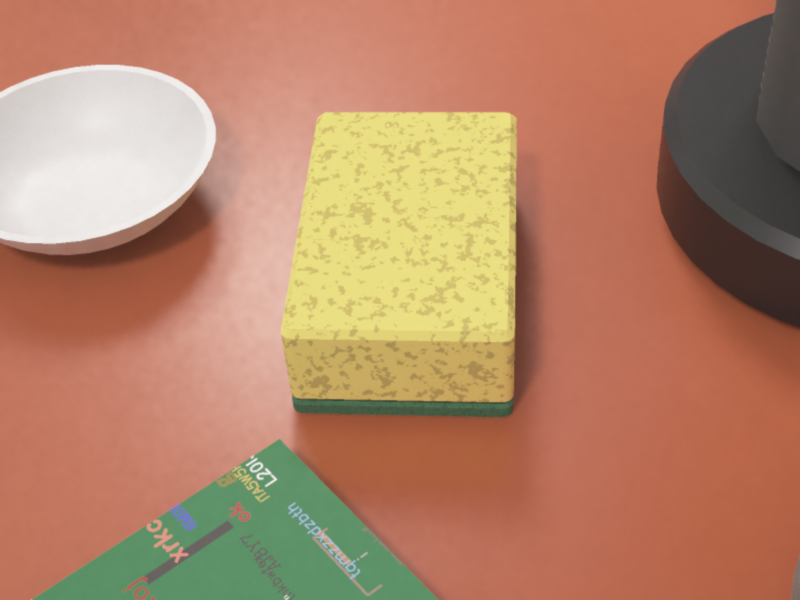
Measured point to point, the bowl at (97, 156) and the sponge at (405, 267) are 5.9 inches apart.
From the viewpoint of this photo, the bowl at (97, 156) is 19.2 inches away.
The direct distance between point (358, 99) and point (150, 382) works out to 5.9 inches.
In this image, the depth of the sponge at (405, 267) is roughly 15.5 inches.
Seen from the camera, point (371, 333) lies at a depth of 14.8 inches.
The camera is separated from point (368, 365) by 15.2 inches.
